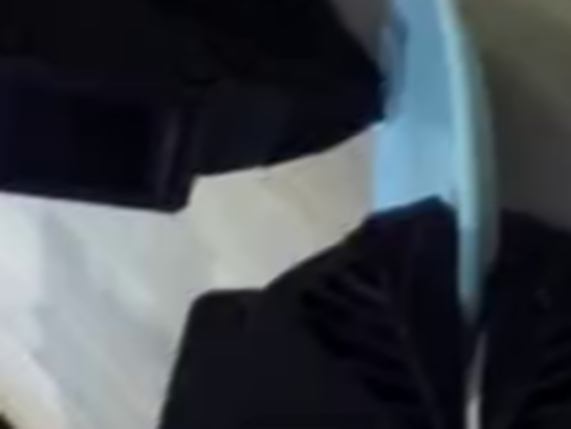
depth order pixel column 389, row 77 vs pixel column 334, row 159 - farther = pixel column 334, row 159
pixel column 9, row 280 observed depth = 19 inches
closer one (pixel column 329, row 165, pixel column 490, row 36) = pixel column 490, row 36
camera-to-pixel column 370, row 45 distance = 11 inches
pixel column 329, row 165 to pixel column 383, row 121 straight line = 2 inches
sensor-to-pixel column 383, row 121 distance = 10 inches
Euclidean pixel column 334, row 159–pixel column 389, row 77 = 2 inches
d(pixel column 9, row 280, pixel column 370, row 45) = 11 inches
